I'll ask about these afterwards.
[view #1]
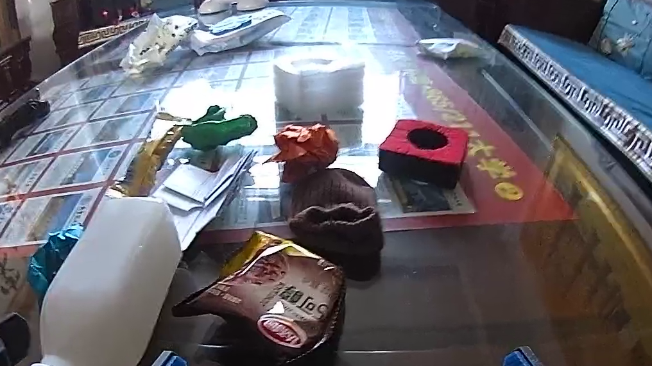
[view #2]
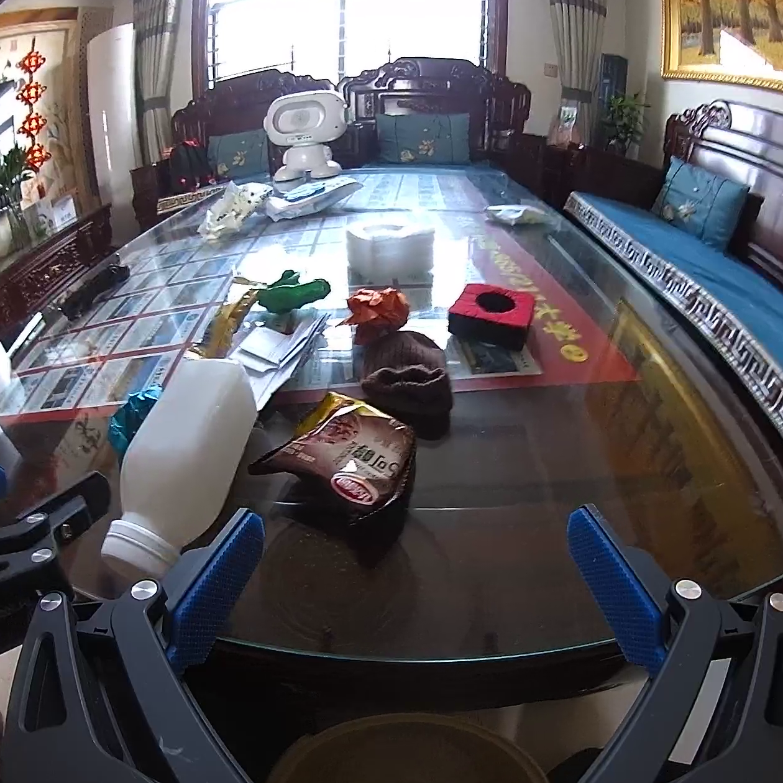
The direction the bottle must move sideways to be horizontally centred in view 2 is right.
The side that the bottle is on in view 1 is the left.
